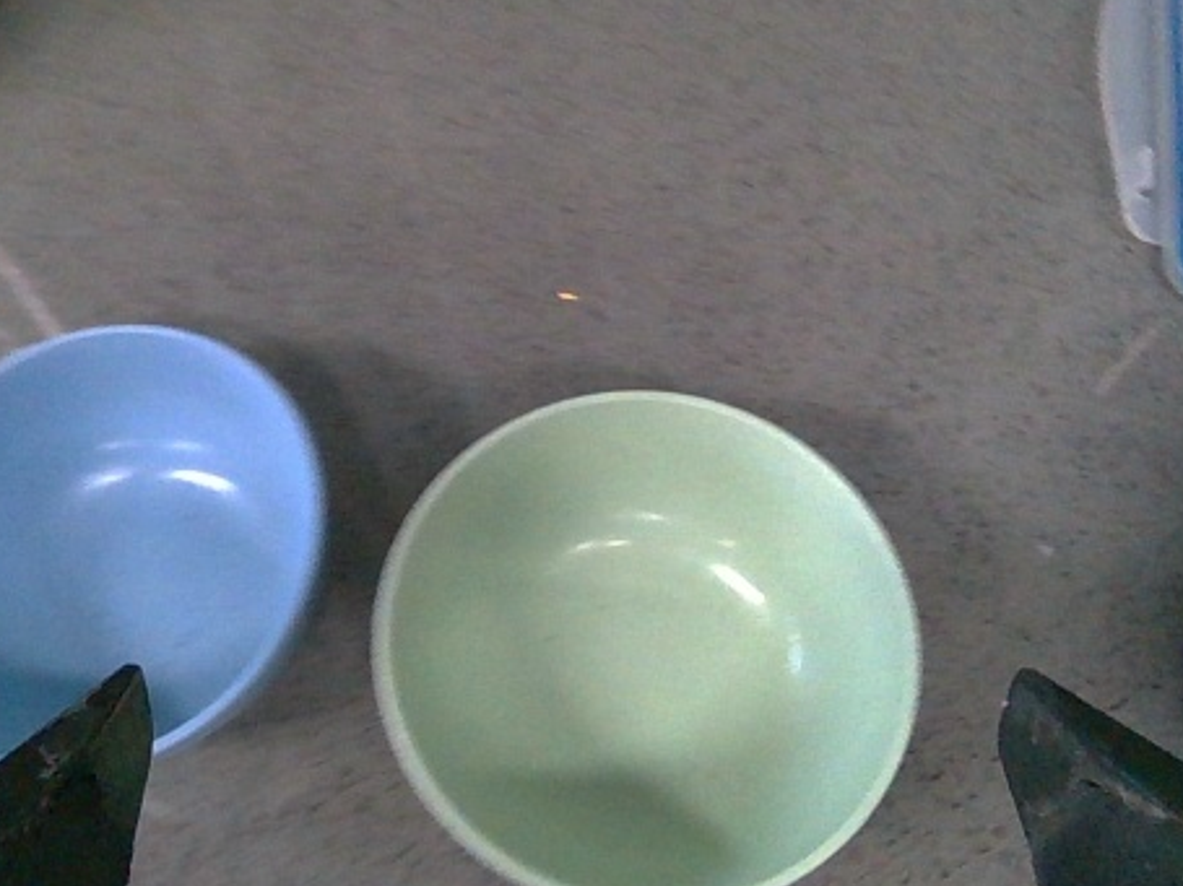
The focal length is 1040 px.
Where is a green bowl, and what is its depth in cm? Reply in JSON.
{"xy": [648, 656], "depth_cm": 31.5}
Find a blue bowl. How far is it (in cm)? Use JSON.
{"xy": [110, 502], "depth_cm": 34.6}
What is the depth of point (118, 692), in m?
0.093
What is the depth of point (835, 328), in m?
0.355
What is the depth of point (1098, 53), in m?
0.390
